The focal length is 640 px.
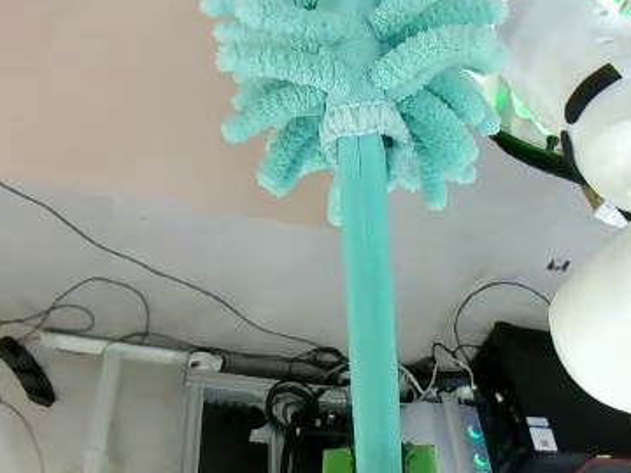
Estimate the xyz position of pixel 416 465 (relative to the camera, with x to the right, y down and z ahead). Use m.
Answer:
(0.022, 0.049, 0.129)

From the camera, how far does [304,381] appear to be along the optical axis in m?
2.075

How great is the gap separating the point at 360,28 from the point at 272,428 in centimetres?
181.5

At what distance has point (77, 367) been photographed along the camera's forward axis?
2050mm

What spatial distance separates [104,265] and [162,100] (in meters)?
1.368

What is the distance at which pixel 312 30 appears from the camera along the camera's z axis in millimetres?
122

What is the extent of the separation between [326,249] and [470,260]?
41.5 cm

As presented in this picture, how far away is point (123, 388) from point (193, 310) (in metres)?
0.477

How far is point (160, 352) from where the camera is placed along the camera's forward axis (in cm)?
195.9

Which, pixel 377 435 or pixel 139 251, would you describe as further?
pixel 139 251

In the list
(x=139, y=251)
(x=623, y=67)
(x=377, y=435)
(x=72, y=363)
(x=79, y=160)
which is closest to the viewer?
(x=377, y=435)

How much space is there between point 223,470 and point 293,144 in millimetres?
1898

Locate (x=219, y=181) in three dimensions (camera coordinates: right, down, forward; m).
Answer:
(-0.084, -0.049, 0.553)

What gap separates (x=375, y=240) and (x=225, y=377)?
1.882 meters

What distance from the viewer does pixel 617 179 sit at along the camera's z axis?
425 mm

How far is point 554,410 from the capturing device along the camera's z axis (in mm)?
1760

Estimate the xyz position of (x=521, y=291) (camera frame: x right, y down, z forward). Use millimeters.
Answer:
(632, 163, 1881)

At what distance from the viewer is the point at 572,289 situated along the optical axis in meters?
0.384

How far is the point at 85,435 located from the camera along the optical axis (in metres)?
2.340

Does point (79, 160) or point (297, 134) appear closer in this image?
point (297, 134)

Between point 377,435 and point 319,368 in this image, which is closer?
point 377,435

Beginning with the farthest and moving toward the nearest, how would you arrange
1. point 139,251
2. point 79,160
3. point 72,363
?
point 72,363
point 139,251
point 79,160

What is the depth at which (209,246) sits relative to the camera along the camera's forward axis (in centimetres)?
173.1
